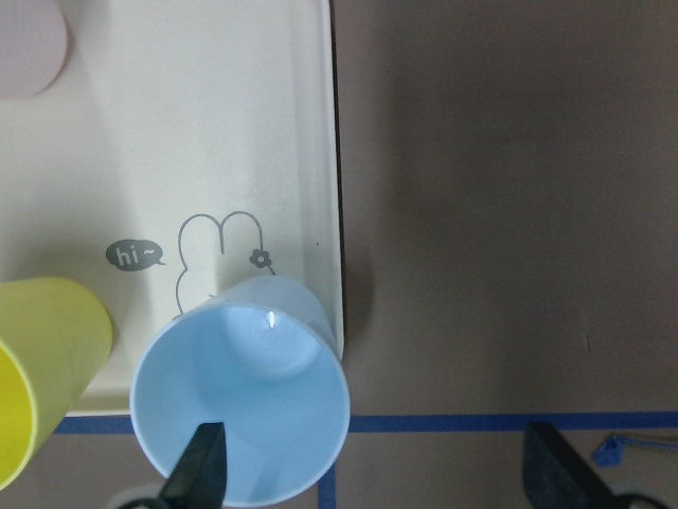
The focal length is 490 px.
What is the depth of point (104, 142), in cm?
23.3
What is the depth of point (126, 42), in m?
0.224
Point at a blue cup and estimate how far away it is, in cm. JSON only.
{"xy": [248, 361], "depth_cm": 24.4}
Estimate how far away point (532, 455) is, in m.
0.140
